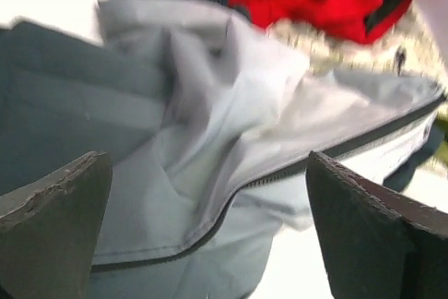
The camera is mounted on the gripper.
(1) How far must the jaws travel forward to reach the level of the long dark zipper? In inches, please. A rough figure will do.
Solution: Along the tool axis, the long dark zipper sits beyond the tool tip by 5 in.
(2) Give me the side offset to the long dark zipper, measured from the fingertips. In inches, please. A rough figure will do.
Solution: The left/right displacement of the long dark zipper relative to the tool tip is 7 in to the right.
